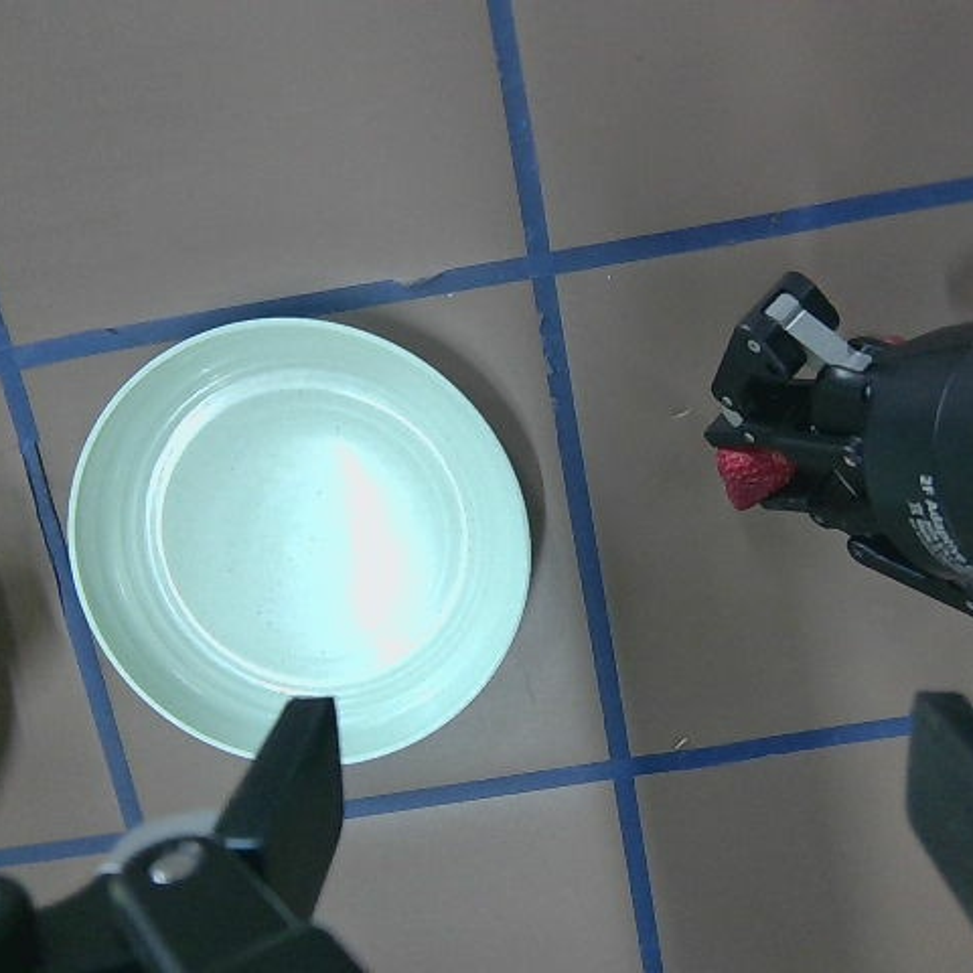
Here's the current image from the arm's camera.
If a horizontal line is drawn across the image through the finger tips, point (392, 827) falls below it.
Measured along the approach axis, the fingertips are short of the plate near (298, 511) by 261 mm.
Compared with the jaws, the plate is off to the left.
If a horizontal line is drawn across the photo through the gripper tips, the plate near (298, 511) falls above it.
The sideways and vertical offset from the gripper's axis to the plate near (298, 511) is 132 mm left and 29 mm down.
